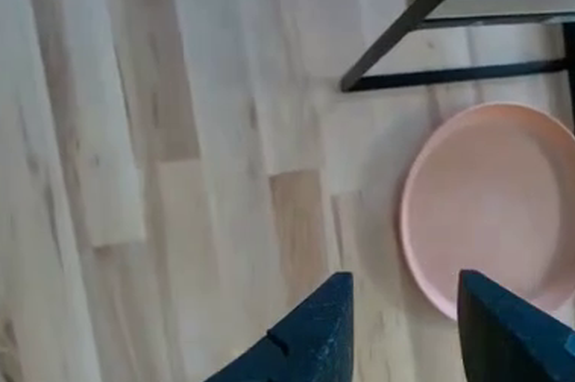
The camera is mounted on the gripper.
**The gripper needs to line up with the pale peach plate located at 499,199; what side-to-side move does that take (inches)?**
right 4.2

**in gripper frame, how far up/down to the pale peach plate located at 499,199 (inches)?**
down 3.3

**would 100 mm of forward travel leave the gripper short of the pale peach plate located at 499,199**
yep

